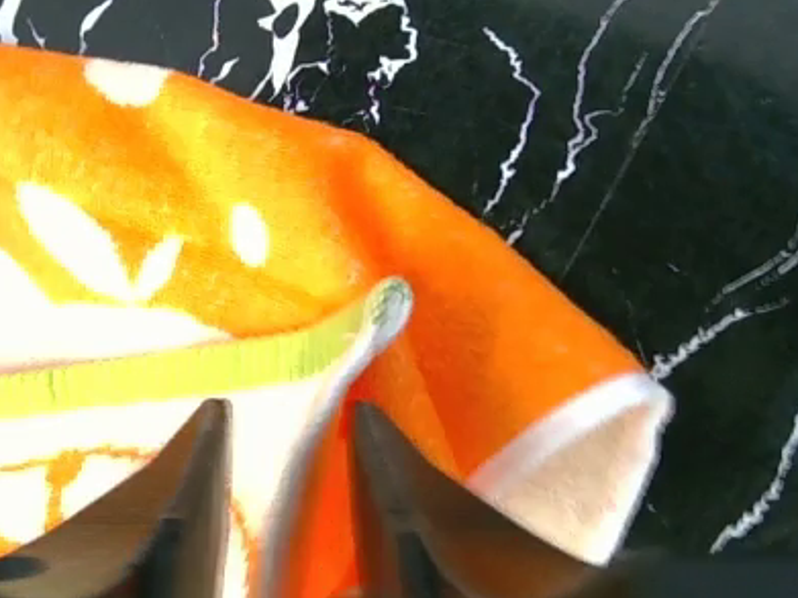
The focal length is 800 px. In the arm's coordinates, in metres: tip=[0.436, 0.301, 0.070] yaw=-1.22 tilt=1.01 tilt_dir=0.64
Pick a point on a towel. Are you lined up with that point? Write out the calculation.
Towel: at (150, 247)
Going straight down, the gripper lands at: (337, 415)
Gap right in the picture ≈ -0.061 m
Gap up in the picture ≈ 0.044 m
Picture right, in the arm's axes = (cos(yaw), sin(yaw)) = (cos(-1.22), sin(-1.22)) = (0.344, -0.939)
Picture up, in the arm's axes = (-sin(yaw), cos(yaw)) = (0.939, 0.344)
Move = gap right * picture right + gap up * picture up = -0.061 * (0.344, -0.939) + 0.044 * (0.939, 0.344) = (0.020, 0.072) m
New position = tip + move = (0.436, 0.301) + (0.020, 0.072) = (0.456, 0.373) m
Distance to move = sqrt(0.020^2 + 0.072^2) = 0.075 m
Lined up (within 0.02 m)? 0.075 >= 0.02, so no
